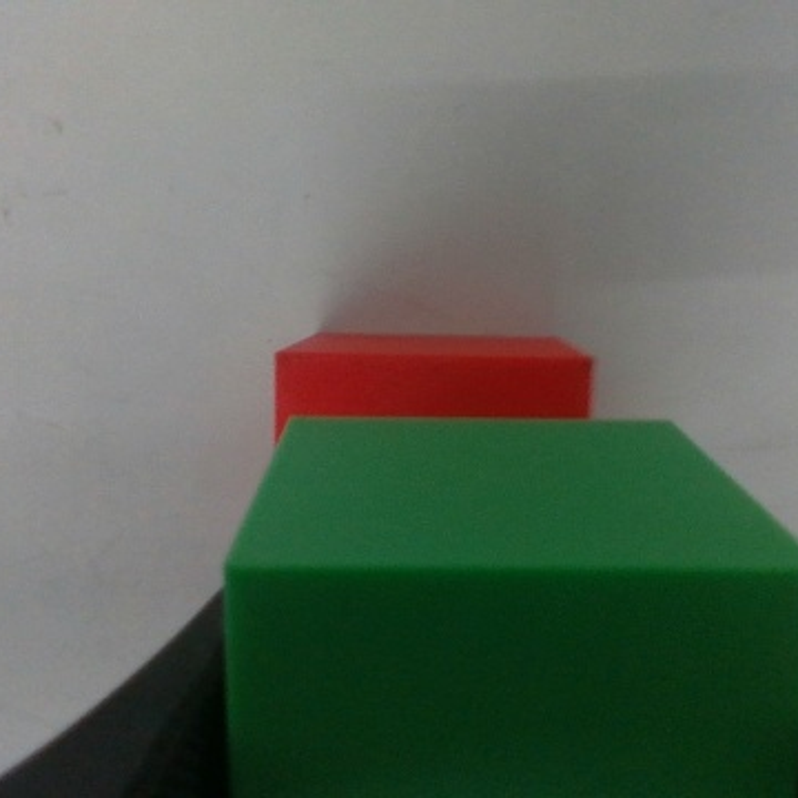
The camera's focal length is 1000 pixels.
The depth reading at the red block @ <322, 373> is 17.5 cm.
